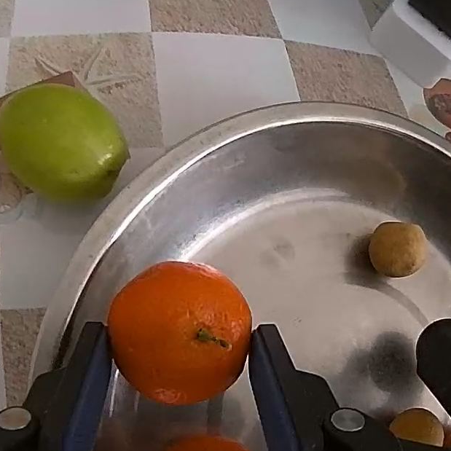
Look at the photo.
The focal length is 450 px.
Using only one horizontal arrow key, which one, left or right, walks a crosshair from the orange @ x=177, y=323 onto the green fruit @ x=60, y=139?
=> Left.
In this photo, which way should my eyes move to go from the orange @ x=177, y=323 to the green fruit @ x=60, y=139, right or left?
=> Left.
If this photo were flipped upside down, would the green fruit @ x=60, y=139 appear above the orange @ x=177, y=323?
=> No.
